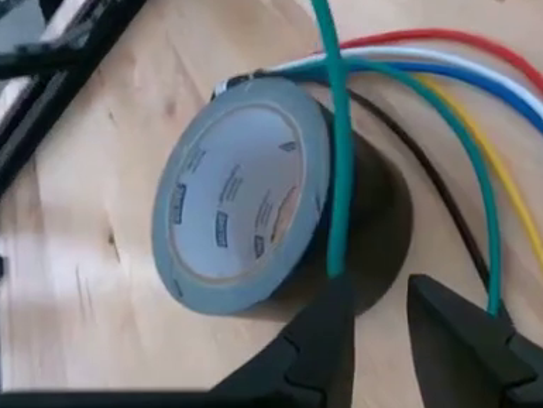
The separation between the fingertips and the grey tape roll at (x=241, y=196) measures 15.7 cm.
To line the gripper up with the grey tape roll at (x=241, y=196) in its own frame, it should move 6.4 cm to the left and 2.3 cm down.
